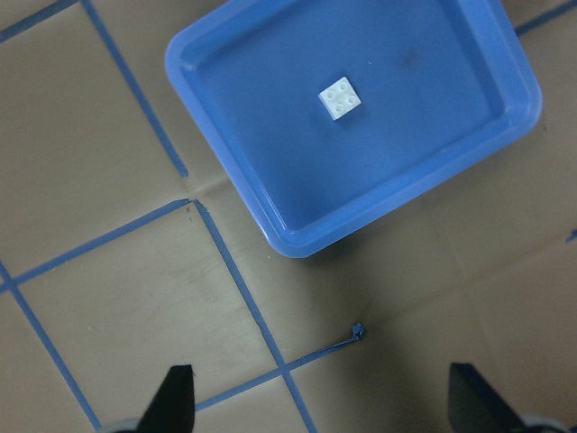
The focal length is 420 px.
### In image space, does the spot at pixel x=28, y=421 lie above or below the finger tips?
below

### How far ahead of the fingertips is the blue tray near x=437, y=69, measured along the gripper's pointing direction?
~33.6 centimeters

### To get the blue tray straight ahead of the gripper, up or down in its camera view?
up

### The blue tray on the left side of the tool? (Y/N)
N

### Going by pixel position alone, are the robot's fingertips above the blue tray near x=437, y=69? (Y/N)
N

